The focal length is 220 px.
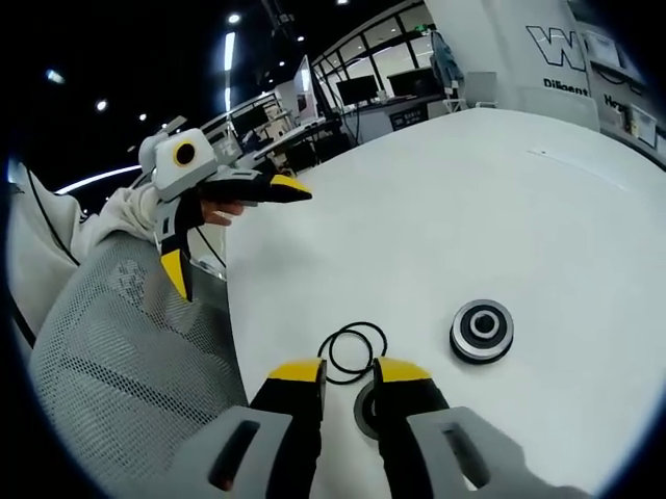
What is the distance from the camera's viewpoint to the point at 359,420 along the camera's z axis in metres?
0.096

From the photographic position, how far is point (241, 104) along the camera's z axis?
427.2 cm

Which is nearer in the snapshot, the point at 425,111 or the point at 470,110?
the point at 470,110

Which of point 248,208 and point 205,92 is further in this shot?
point 205,92

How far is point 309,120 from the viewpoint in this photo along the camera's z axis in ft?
2.238

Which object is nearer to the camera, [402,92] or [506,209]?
[506,209]

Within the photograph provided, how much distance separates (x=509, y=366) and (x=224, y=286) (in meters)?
0.339

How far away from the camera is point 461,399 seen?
96 mm

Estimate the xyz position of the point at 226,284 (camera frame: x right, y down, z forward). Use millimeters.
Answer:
(-176, 43, 292)

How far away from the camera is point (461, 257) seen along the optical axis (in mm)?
178

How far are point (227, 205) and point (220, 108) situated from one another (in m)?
5.895

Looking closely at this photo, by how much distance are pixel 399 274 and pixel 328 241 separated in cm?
10.9

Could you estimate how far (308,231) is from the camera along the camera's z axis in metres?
0.306

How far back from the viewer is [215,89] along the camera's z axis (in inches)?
119.18

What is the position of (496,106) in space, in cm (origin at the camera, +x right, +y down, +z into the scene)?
(140.7, -137.7, 130.9)

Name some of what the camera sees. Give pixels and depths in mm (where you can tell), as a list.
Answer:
- dark round metal wheel (366, 410): 99 mm
- rings (352, 348)

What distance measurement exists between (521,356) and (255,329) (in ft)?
0.750

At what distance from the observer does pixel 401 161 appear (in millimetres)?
398
